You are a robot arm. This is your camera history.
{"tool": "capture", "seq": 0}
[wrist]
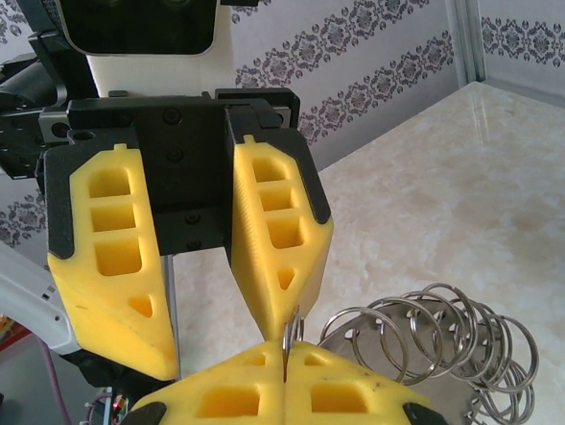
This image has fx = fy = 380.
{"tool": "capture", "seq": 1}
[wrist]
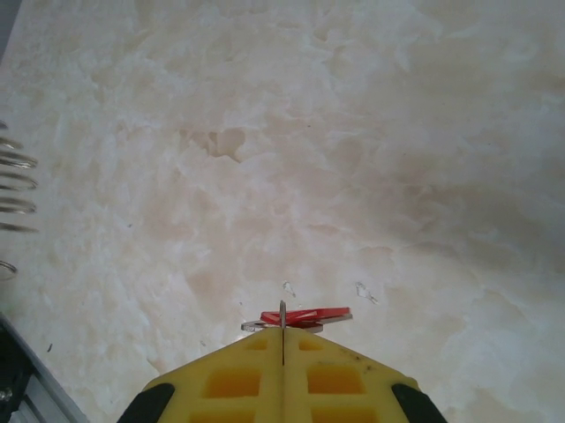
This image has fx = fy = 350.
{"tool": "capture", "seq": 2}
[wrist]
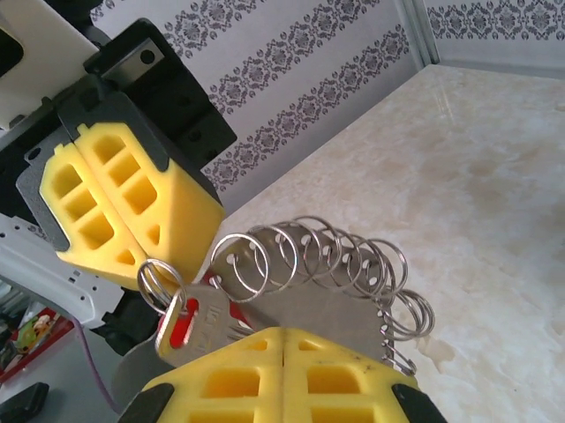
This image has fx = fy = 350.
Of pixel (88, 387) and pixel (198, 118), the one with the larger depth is pixel (88, 387).
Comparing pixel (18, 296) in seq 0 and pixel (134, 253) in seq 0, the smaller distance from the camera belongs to pixel (134, 253) in seq 0.
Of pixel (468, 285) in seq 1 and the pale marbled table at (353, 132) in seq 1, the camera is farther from the pale marbled table at (353, 132) in seq 1.
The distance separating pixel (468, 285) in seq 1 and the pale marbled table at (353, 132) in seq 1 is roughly 4.6 inches.
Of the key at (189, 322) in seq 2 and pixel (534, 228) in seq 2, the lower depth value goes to the key at (189, 322) in seq 2.
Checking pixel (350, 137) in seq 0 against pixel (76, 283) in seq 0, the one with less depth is pixel (76, 283) in seq 0.
